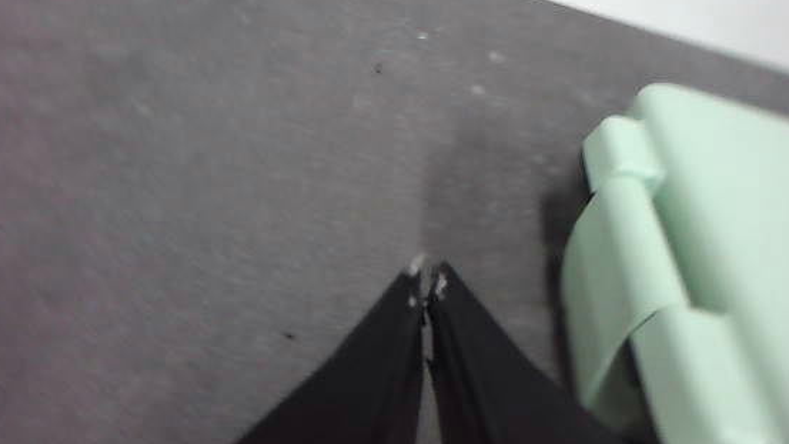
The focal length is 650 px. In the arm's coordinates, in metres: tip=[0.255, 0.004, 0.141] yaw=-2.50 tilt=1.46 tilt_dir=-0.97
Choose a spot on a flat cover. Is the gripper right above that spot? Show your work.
Flat cover: pixel (759, 274)
Where the gripper would land: below the image
Gap right in the image ≈ 0.126 m
Gap up in the image ≈ 0.069 m
Image right, in the arm's axes = (cos(yaw), sin(yaw)) = (cos(-2.50), sin(-2.50)) = (-0.801, -0.598)
Image up, in the arm's axes = (-sin(yaw), cos(yaw)) = (0.598, -0.801)
Move = gap right × image right + gap up × image up = 0.126 × (-0.801, -0.598) + 0.069 × (0.598, -0.801) = (-0.060, -0.131) m
New position = tip + move = (0.255, 0.004) + (-0.060, -0.131) = (0.195, -0.127) m
Distance to move = √((-0.060)² + (-0.131)²) = 0.144 m
Lined up (within 0.02 m)? 0.144 ≥ 0.02, so no
